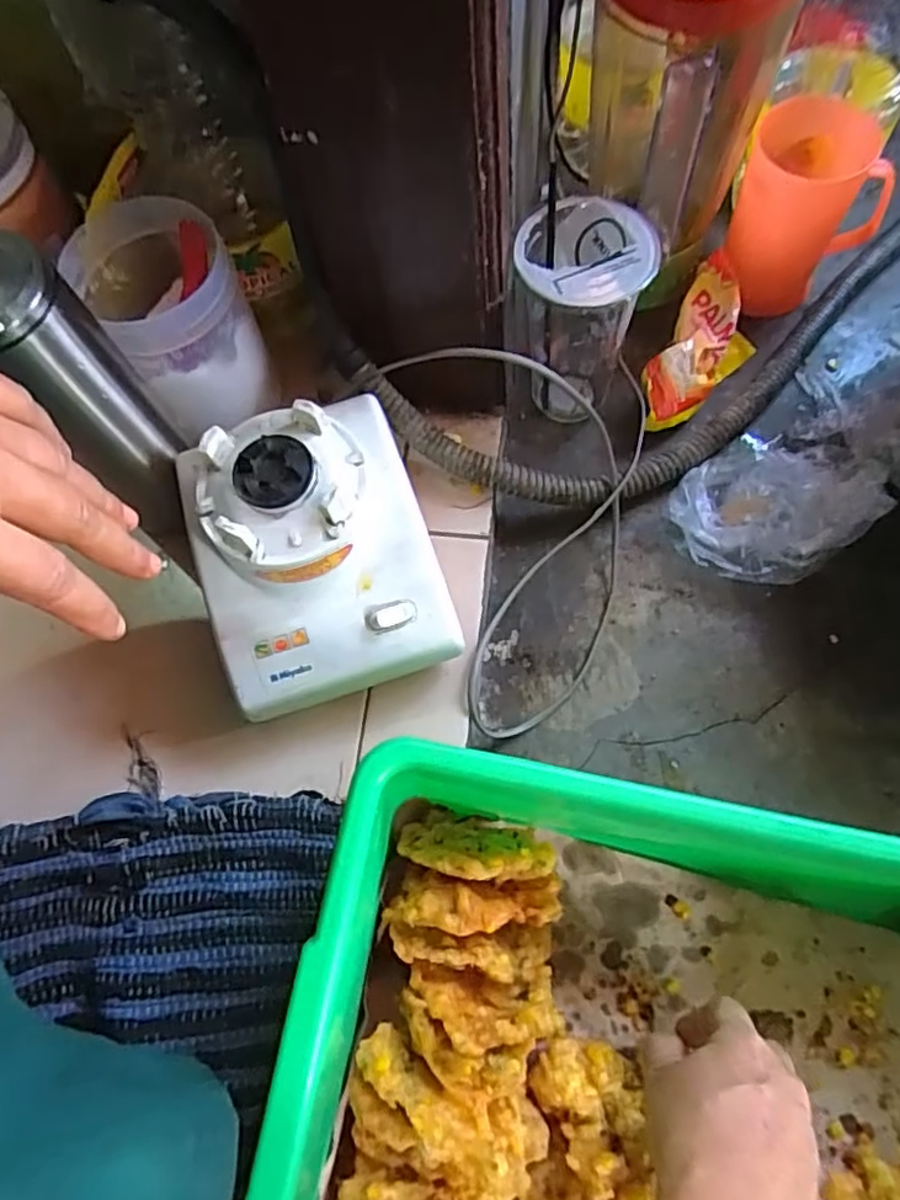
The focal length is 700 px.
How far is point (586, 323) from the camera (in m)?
0.476
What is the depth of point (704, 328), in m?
0.528
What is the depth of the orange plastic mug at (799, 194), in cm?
55.2
